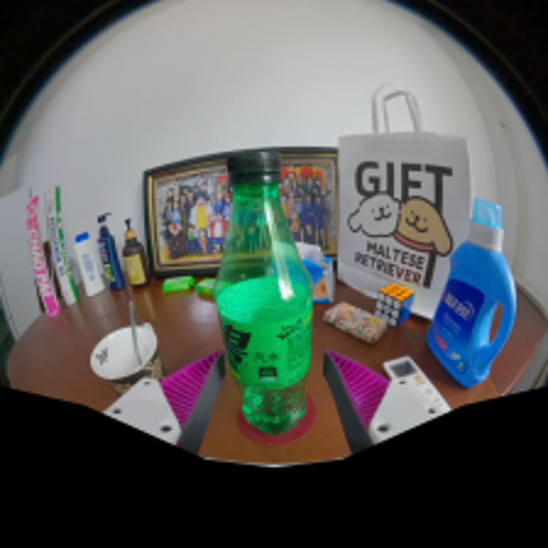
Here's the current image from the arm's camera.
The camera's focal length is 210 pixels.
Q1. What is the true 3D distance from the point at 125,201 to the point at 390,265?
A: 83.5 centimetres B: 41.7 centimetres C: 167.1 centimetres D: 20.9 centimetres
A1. A

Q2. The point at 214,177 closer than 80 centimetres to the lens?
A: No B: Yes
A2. B

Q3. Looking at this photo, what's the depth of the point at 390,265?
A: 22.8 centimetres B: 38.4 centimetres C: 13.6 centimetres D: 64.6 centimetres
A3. B

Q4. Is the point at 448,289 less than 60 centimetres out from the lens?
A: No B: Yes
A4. B

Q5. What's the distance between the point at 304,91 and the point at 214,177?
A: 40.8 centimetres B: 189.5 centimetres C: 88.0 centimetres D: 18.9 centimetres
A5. A

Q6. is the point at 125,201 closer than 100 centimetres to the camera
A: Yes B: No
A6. A

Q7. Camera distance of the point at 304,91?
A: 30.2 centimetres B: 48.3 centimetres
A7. B

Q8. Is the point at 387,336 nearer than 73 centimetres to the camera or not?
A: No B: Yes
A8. B

